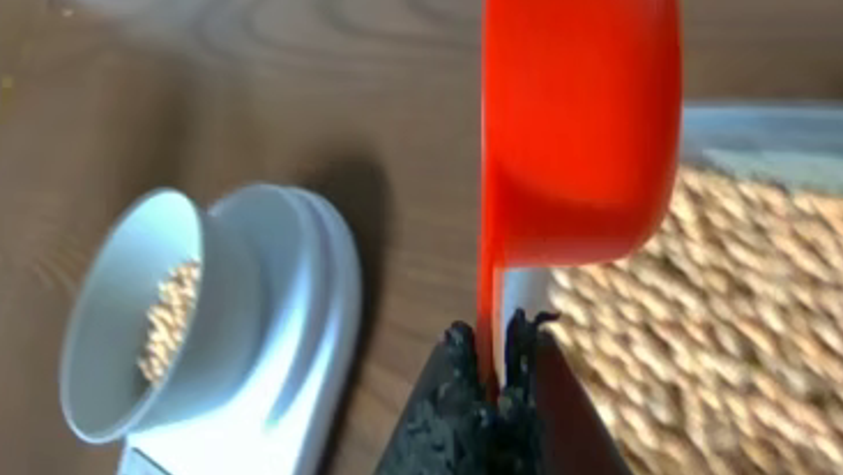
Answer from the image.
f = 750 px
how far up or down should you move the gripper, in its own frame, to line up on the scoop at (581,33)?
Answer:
up by 4.2 cm
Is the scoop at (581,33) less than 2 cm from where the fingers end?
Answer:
nope
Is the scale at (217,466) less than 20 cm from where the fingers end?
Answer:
nope
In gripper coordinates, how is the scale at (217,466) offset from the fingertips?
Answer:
left by 12.9 cm, down by 23.5 cm, forward by 19.4 cm
